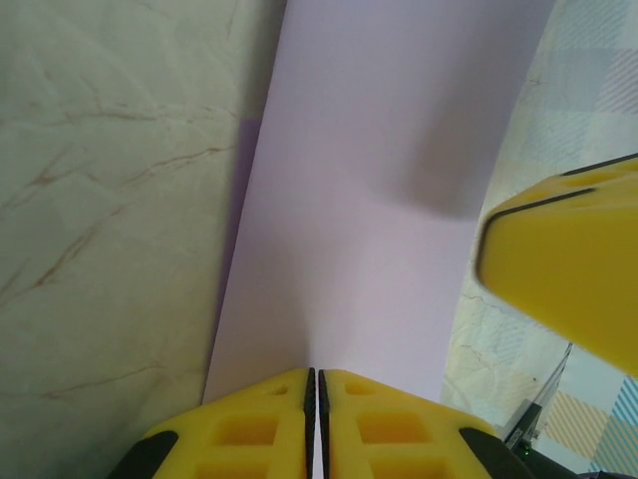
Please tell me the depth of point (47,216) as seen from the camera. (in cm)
~4.6cm
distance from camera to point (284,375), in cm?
~8.3cm
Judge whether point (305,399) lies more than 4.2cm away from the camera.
yes
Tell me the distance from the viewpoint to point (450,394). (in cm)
~19.2cm
